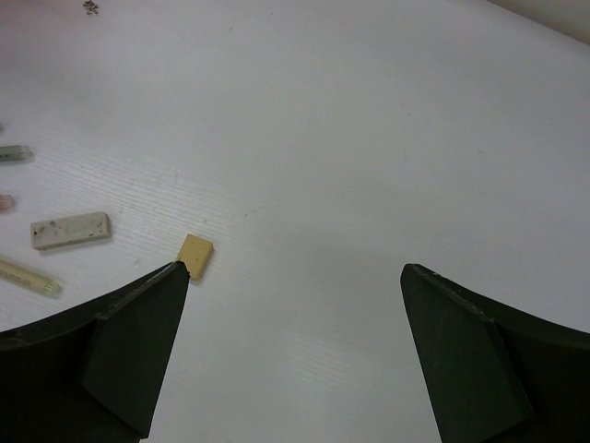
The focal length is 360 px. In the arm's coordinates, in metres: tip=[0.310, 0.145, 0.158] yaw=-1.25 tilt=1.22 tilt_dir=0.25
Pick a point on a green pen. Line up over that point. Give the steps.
Green pen: at (15, 152)
Where the gripper would land: (258, 312)
Gap right in the picture ≈ -0.204 m
Gap up in the picture ≈ 0.122 m
Picture right, in the arm's axes = (cos(yaw), sin(yaw)) = (cos(-1.25), sin(-1.25)) = (0.315, -0.949)
Picture up, in the arm's axes = (-sin(yaw), cos(yaw)) = (0.949, 0.315)
Move = gap right * picture right + gap up * picture up = -0.204 * (0.315, -0.949) + 0.122 * (0.949, 0.315) = (0.052, 0.232) m
Goal = tip + move = (0.310, 0.145) + (0.052, 0.232) = (0.362, 0.377) m
Length of the move = sqrt(0.052^2 + 0.232^2) = 0.238 m
Lined up before moving (within 0.02 m)? 0.238 >= 0.02, so no
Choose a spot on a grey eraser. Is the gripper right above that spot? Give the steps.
Grey eraser: at (56, 233)
Where the gripper would land: (258, 312)
Gap right in the picture ≈ -0.159 m
Gap up in the picture ≈ 0.055 m
Picture right, in the arm's axes = (cos(yaw), sin(yaw)) = (cos(-1.25), sin(-1.25)) = (0.315, -0.949)
Picture up, in the arm's axes = (-sin(yaw), cos(yaw)) = (0.949, 0.315)
Move = gap right * picture right + gap up * picture up = -0.159 * (0.315, -0.949) + 0.055 * (0.949, 0.315) = (0.002, 0.168) m
Goal = tip + move = (0.310, 0.145) + (0.002, 0.168) = (0.312, 0.313) m
Length of the move = sqrt(0.002^2 + 0.168^2) = 0.168 m
Lined up (within 0.02 m)? 0.168 >= 0.02, so no
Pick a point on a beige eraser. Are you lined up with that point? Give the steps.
Beige eraser: at (195, 253)
Where the gripper would land: (258, 312)
Gap right in the picture ≈ -0.053 m
Gap up in the picture ≈ 0.044 m
Picture right, in the arm's axes = (cos(yaw), sin(yaw)) = (cos(-1.25), sin(-1.25)) = (0.315, -0.949)
Picture up, in the arm's axes = (-sin(yaw), cos(yaw)) = (0.949, 0.315)
Move = gap right * picture right + gap up * picture up = -0.053 * (0.315, -0.949) + 0.044 * (0.949, 0.315) = (0.025, 0.064) m
Goal = tip + move = (0.310, 0.145) + (0.025, 0.064) = (0.335, 0.209) m
Length of the move = sqrt(0.025^2 + 0.064^2) = 0.069 m
Lined up (within 0.02 m)? 0.069 >= 0.02, so no
